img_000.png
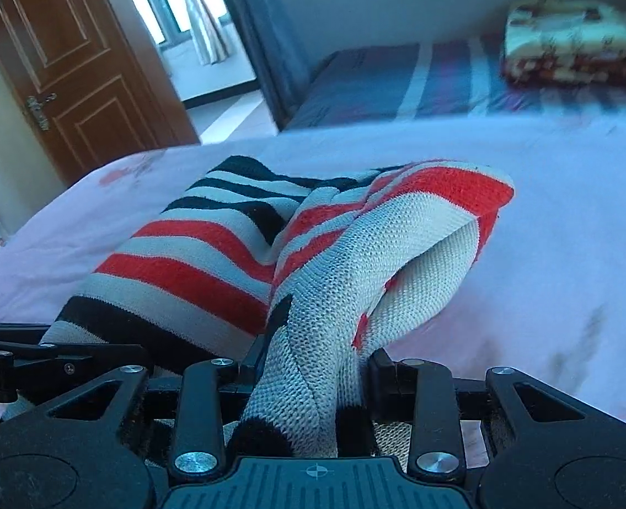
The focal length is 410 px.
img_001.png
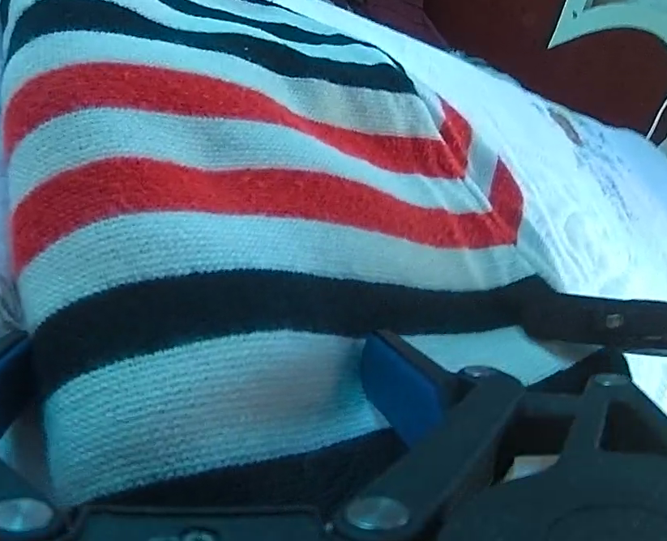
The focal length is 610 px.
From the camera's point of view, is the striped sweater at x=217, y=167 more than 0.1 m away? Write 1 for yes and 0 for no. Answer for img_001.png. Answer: 1
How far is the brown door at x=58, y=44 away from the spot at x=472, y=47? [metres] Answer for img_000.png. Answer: roughly 1.87 m
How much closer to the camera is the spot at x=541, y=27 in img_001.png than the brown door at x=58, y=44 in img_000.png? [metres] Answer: 0.29 m
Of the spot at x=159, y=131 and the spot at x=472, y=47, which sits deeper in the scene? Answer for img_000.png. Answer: the spot at x=159, y=131
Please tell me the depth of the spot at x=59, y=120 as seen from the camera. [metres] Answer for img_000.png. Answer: roughly 1.62 m
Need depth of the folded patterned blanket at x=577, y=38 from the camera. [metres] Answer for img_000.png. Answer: roughly 0.82 m
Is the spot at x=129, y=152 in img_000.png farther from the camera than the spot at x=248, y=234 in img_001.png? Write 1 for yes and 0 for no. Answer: 1
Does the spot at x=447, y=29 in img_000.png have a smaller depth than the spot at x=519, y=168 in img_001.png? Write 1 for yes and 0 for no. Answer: 0
